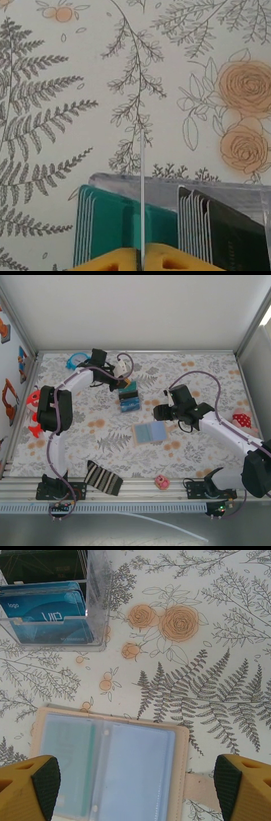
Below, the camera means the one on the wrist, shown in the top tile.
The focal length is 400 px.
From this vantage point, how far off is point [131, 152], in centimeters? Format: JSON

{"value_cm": 21.9}

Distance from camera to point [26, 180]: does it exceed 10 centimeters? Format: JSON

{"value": true}

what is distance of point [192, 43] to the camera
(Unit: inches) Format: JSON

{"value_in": 9.9}

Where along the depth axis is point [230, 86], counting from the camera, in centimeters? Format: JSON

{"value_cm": 23.8}

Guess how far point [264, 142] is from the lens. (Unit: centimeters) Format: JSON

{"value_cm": 22.3}

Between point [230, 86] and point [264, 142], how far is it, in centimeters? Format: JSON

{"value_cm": 4.0}

